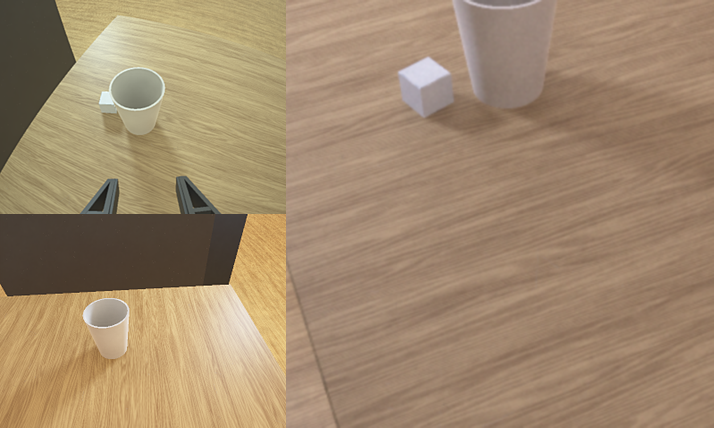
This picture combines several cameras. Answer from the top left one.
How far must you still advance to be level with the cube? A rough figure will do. About 31 cm.
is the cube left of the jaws yes
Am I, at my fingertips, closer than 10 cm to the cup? no
